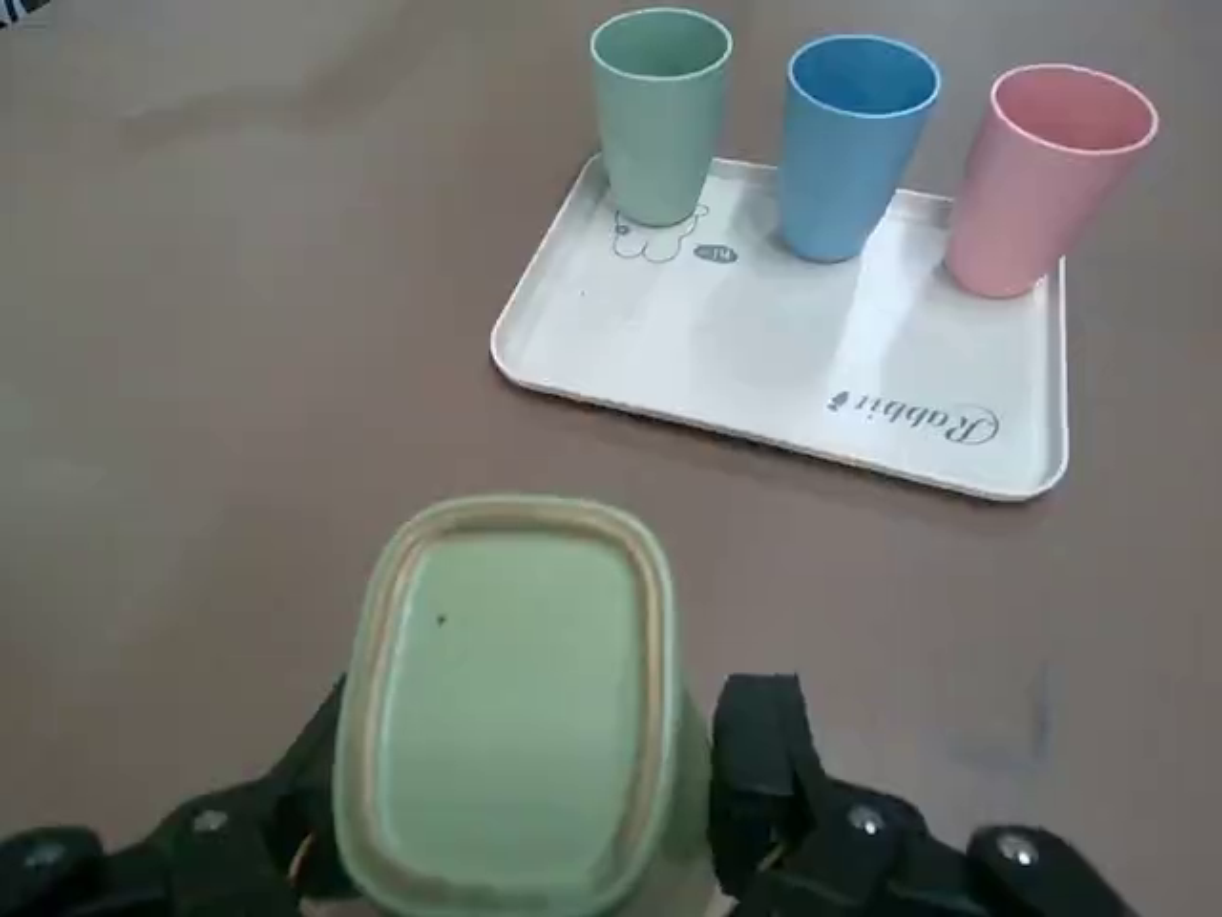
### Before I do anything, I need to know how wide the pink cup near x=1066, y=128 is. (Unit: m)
0.071 m

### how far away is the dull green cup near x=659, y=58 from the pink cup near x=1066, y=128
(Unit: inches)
9.1 in

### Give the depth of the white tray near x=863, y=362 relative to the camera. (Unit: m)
0.410 m

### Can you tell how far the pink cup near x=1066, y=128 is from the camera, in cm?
39.8 cm

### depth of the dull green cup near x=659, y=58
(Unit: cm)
44.0 cm

